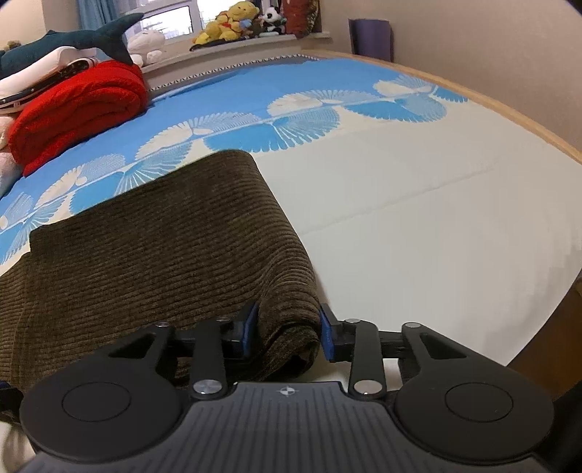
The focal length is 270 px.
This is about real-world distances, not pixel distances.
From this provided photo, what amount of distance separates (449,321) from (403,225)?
110mm

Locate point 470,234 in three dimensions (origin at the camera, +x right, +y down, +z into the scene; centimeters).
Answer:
(18.3, -1.1, 23.2)

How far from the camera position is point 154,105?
0.80 metres

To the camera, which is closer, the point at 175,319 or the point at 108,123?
the point at 175,319

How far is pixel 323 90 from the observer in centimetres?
62.4

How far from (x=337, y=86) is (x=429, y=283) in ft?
2.11

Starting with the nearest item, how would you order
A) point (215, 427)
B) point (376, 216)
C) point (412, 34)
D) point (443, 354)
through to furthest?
point (215, 427), point (443, 354), point (376, 216), point (412, 34)

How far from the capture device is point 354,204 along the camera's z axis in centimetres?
28.2

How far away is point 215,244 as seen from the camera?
18.6 cm

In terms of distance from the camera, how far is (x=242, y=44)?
1.09 m

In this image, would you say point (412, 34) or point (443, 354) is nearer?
point (443, 354)

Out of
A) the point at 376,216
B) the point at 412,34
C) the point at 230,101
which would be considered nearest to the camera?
the point at 376,216

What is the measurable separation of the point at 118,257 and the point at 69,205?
0.35 metres

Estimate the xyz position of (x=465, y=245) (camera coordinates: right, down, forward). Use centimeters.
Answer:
(17.0, 0.0, 22.4)

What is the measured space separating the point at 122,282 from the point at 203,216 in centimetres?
8.4

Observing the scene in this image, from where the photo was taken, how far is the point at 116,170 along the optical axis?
442 millimetres

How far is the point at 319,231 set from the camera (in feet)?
0.85

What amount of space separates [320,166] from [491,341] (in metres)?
0.28

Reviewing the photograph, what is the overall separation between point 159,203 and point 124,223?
39mm

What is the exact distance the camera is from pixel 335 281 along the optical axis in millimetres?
216

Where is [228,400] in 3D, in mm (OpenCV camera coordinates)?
(-14, 35, 53)

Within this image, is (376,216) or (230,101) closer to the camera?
(376,216)

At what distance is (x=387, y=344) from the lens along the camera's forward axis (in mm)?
86
